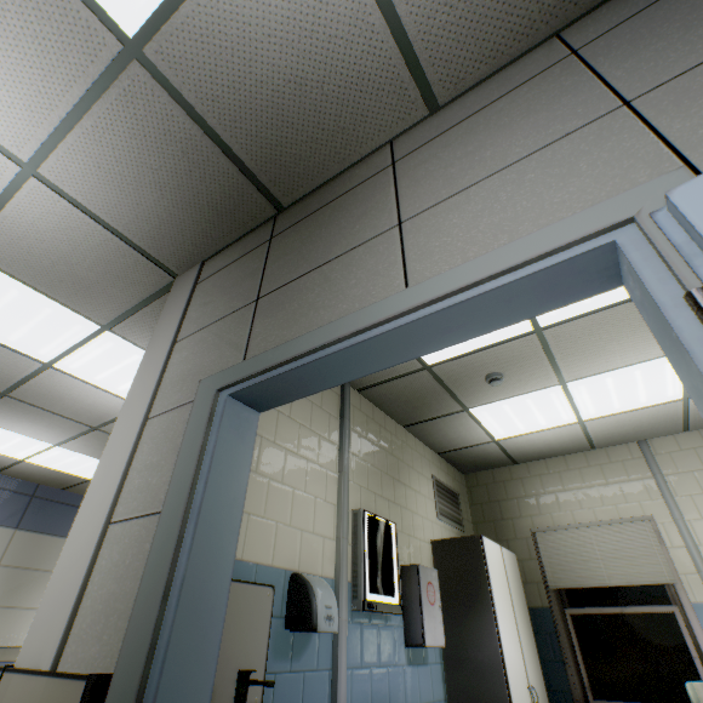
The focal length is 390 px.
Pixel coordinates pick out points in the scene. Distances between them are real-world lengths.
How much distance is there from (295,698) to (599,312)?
3291mm

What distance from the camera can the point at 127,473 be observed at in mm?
1806

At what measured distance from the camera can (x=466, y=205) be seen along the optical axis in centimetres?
141

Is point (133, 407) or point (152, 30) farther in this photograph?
point (133, 407)

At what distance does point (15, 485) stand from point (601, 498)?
28.6ft

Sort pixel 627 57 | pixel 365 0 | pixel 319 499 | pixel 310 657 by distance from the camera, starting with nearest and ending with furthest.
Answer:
pixel 627 57, pixel 365 0, pixel 310 657, pixel 319 499

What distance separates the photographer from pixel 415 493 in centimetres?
440

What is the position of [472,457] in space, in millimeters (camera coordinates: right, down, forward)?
(1679, 1465, 5460)

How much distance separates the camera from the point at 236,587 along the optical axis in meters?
2.15

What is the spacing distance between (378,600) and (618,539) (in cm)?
328

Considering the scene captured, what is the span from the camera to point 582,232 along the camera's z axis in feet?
3.40

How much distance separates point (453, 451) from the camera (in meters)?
5.29

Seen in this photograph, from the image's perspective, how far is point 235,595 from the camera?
2131 mm

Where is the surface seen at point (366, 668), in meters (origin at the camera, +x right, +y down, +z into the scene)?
(0.11, 2.25, 2.83)

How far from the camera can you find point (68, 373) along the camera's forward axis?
12.6 feet

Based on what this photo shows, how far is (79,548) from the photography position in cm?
168

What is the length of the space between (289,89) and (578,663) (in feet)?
19.8

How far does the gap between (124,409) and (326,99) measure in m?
1.92

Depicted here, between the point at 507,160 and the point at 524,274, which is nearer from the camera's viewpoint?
the point at 524,274

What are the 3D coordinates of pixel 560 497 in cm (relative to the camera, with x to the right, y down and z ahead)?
(274, 191, 517)

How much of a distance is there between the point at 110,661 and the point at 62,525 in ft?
23.5

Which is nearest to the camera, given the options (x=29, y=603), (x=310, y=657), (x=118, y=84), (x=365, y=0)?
(x=365, y=0)

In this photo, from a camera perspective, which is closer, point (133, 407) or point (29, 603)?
point (133, 407)
